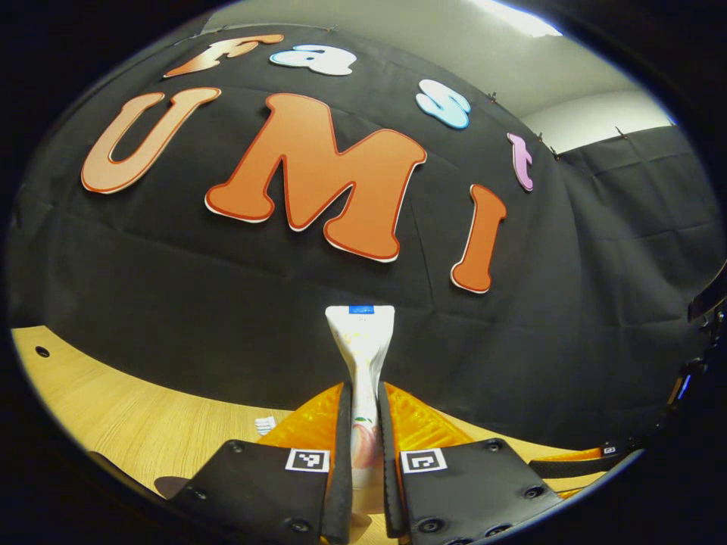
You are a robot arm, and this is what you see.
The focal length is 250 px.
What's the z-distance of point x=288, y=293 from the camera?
I'd say 40.7 centimeters.
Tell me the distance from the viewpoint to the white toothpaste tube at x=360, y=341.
Roughly 14.0 centimeters.
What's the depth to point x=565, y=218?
It's about 75.4 centimeters away.
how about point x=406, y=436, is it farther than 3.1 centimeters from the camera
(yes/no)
Yes.
